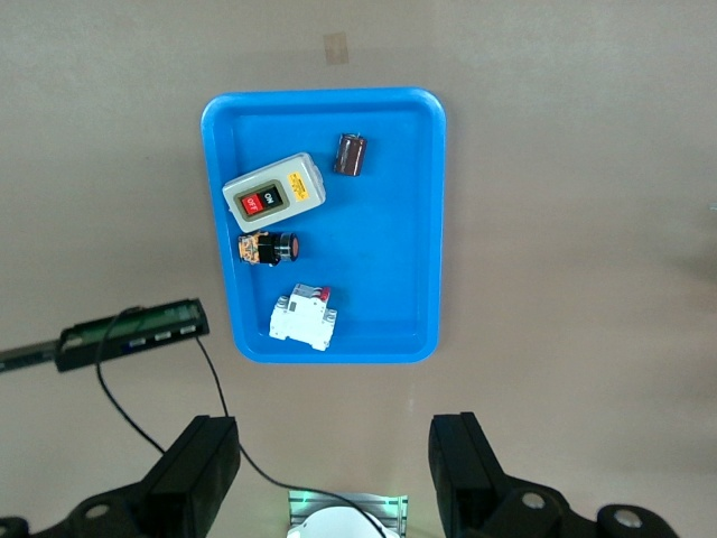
Q: Please report the distance between the lens and the spot at pixel [258, 49].
A. 46.2 cm
B. 28.7 cm
A: A
Q: Checking: how far is the spot at pixel [370, 250] from my camera right now?
A. 54.3 cm
B. 28.6 cm
A: A
Q: What distance is the spot at pixel [312, 286] from the camera at?
A. 105.7 cm
B. 56.4 cm
A: B
Q: Work out how far the spot at pixel [661, 193] is from the camera's viewpoint.
A. 24.0 cm
B. 50.4 cm
C. 11.4 cm
A: B
Q: the spot at pixel [287, 118] further from lens than the spot at pixel [534, 402]
A. Yes
B. No
A: B
Q: Measure the spot at pixel [661, 193] to the spot at pixel [287, 118], straight line.
A. 20.9 cm
B. 44.2 cm
C. 93.5 cm
D. 9.9 cm
A: B
Q: Give the depth of the spot at pixel [625, 99] relative to the camera.
A. 26.0 cm
B. 83.9 cm
C. 46.7 cm
A: C
